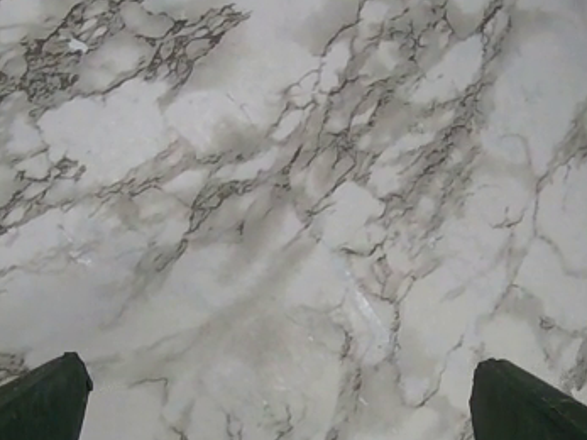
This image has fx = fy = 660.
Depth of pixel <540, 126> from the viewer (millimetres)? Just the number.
449
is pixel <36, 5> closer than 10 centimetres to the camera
no
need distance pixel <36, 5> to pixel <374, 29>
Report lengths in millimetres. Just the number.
185
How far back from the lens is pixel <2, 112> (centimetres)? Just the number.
29.4
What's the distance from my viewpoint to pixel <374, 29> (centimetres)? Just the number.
39.8
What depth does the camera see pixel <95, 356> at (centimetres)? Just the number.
29.1
